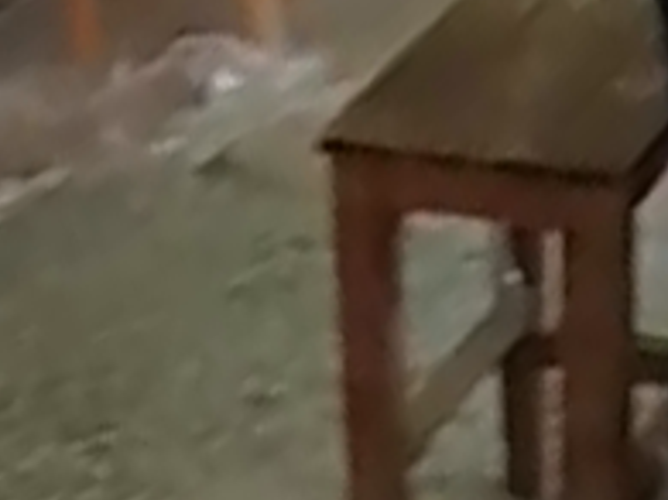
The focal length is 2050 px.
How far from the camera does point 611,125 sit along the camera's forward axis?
142.2 cm

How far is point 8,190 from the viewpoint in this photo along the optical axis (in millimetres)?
2677

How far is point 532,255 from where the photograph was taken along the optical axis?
1432mm

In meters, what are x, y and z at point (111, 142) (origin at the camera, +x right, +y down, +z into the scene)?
(-0.291, -0.141, 2.682)

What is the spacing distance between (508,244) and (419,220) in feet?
0.216

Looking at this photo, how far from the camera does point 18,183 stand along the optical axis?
270.6 cm

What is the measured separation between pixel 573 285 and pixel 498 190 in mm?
123

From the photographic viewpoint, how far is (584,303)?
1471 millimetres

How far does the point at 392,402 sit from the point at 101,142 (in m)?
1.236

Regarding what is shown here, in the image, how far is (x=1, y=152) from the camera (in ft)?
8.889

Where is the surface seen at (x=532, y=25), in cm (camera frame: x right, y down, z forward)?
(14.6, -16.6, 156.3)

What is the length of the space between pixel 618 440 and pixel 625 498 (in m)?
0.048

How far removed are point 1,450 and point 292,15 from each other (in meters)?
0.895

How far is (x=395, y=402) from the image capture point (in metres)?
1.546

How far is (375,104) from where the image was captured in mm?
1490

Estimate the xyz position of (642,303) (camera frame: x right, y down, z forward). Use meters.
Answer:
(0.218, 0.039, 1.490)

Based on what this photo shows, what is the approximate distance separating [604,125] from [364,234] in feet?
0.585

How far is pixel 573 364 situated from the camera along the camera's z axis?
156.9cm
